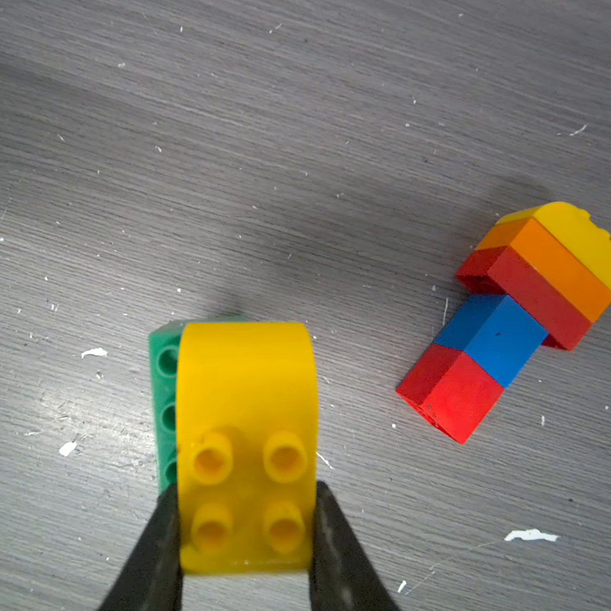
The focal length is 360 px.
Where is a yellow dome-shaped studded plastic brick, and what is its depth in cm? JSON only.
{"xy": [246, 365], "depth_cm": 8.2}
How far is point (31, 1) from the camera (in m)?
0.219
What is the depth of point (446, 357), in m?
0.198
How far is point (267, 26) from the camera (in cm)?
22.0
